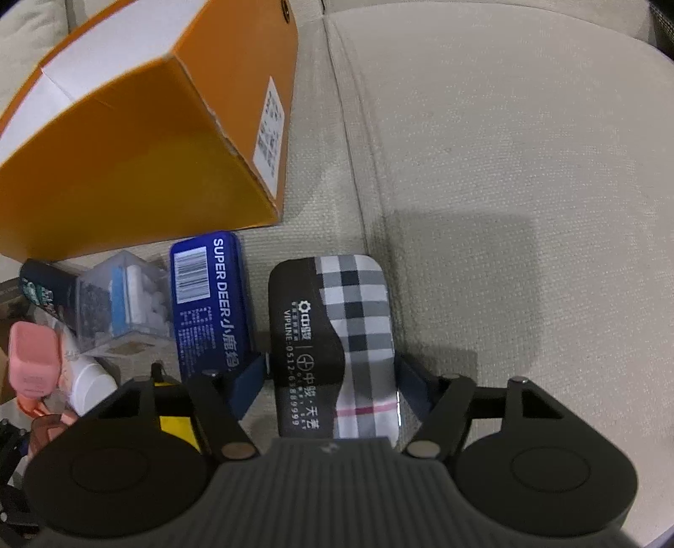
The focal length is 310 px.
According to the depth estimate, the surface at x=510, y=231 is 6 inches from the camera.
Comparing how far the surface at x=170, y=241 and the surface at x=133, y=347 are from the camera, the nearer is the surface at x=133, y=347.
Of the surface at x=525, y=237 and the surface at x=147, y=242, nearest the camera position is the surface at x=525, y=237.
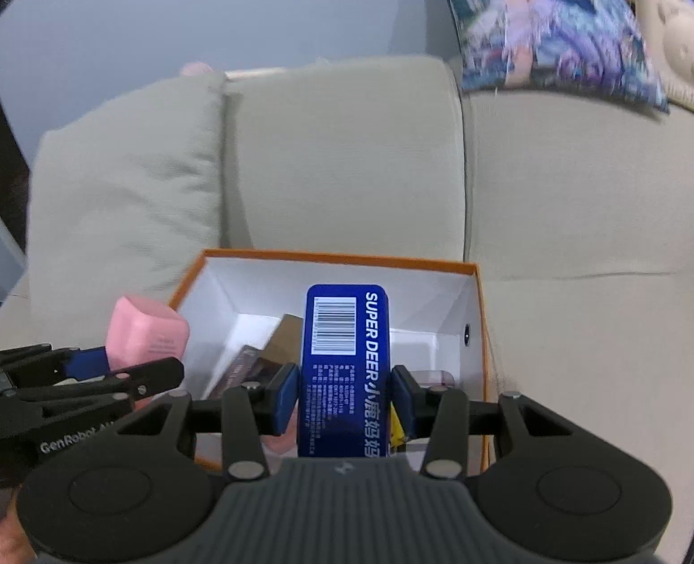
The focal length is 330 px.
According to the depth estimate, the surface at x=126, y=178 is 13 inches from the camera.
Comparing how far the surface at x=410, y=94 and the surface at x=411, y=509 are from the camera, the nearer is the surface at x=411, y=509.
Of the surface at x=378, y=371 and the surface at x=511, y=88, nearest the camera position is the surface at x=378, y=371.
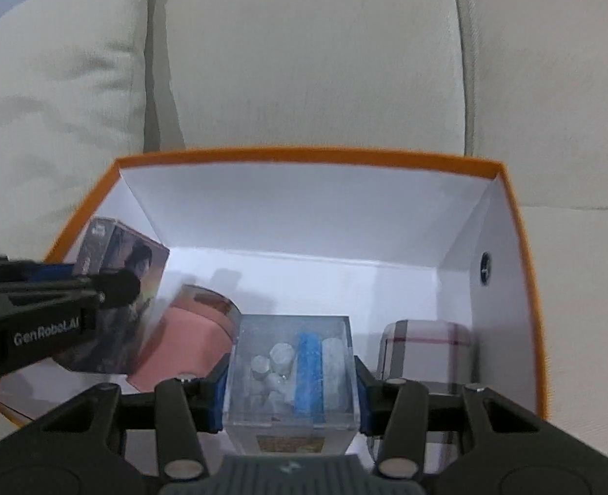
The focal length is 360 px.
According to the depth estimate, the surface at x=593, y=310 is 10 inches from the camera.
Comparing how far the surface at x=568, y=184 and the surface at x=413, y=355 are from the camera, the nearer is the surface at x=413, y=355.
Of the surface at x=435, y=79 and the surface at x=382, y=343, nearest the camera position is the surface at x=382, y=343.
